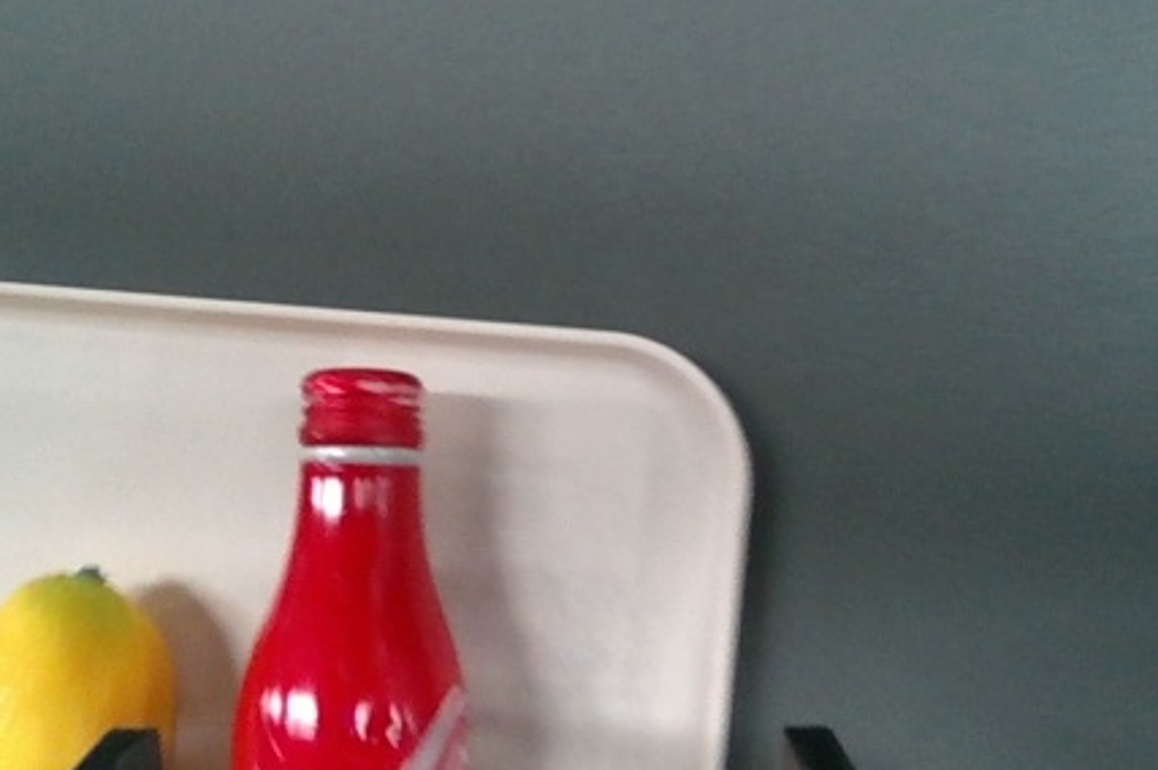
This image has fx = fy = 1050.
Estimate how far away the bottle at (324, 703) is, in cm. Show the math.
Actual size ~ 4.9 cm
Endpoints: (240, 703), (465, 703)
Apparent size = 465 - 240 = 225 px
Distance from the camera = focal length * actual size / apparent size = 1050 * 4.9 / 225 = 22.9 cm
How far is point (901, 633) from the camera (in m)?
0.252
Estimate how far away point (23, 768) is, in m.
0.237
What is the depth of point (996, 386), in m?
0.256
